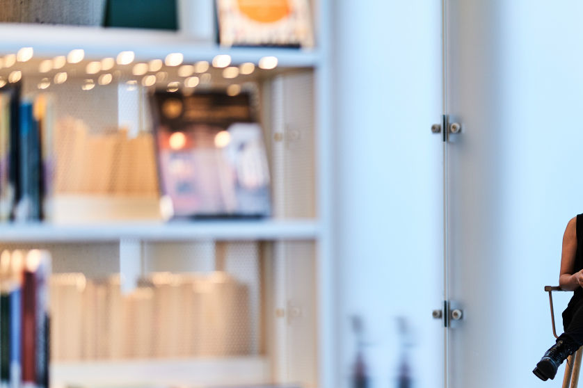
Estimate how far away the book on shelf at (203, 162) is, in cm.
451.2
